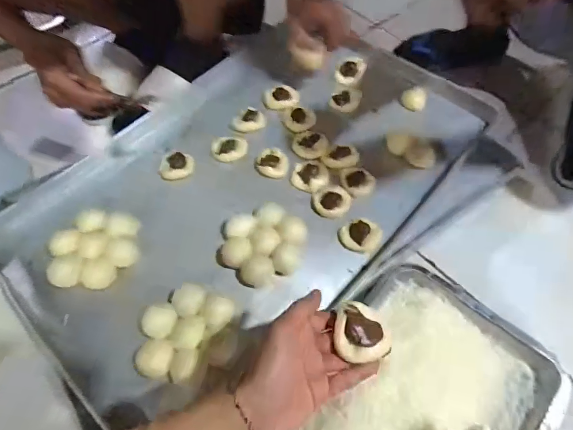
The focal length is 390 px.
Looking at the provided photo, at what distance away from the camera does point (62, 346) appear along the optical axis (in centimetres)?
50.7

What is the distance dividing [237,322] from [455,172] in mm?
394

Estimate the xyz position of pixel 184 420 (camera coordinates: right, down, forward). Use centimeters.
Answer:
(-7.5, 15.2, 29.7)

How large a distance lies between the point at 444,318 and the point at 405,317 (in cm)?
5.7

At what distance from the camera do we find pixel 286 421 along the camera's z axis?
1.064 feet

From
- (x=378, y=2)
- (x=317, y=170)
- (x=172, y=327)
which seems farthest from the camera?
(x=378, y=2)

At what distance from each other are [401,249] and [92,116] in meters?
0.615

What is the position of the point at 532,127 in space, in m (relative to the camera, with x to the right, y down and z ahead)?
(0.469, -0.167, 0.734)

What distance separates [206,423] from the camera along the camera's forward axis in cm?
30.5

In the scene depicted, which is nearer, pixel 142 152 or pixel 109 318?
pixel 109 318

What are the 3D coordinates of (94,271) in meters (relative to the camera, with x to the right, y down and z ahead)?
(-0.262, 0.076, 0.548)

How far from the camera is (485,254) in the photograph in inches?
25.43

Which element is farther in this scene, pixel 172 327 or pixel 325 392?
pixel 172 327

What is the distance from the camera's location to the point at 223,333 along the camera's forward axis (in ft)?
1.622

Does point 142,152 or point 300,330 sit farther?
point 142,152

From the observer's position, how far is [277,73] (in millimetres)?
729

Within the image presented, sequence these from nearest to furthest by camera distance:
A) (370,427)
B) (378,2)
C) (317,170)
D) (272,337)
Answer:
(272,337) < (370,427) < (317,170) < (378,2)

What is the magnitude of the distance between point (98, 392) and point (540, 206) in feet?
2.304

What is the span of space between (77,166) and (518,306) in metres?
0.726

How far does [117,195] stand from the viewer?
631 mm

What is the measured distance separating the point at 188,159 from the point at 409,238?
366 millimetres

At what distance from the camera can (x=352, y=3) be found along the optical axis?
3.472 ft

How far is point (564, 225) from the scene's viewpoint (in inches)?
24.74
